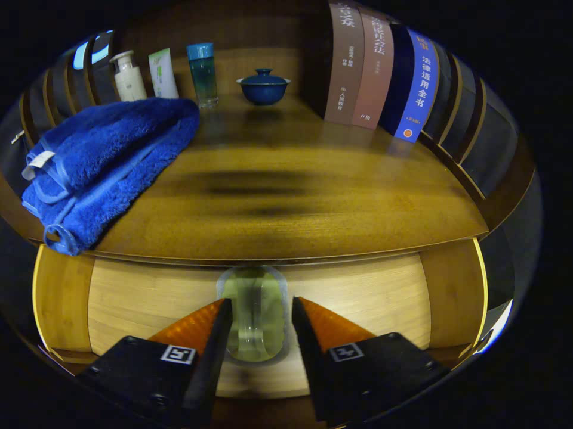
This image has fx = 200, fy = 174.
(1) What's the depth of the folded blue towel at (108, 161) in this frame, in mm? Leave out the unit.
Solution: 87
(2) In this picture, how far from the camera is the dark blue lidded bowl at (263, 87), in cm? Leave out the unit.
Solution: 19.2
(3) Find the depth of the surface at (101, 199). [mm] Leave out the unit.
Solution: 86
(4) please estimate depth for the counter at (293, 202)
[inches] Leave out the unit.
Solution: 5.0
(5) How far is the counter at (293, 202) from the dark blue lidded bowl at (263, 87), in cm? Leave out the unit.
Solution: 18.7
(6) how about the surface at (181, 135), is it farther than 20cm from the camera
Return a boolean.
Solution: false
